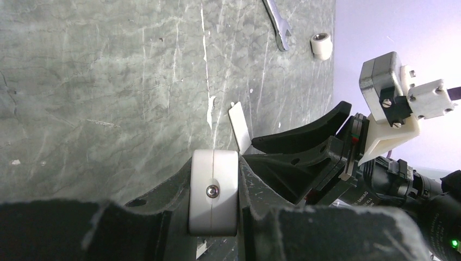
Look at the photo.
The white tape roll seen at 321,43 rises 3 cm from the table.
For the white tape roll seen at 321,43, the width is 4 cm.
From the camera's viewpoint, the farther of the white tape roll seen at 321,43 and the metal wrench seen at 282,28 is the white tape roll.
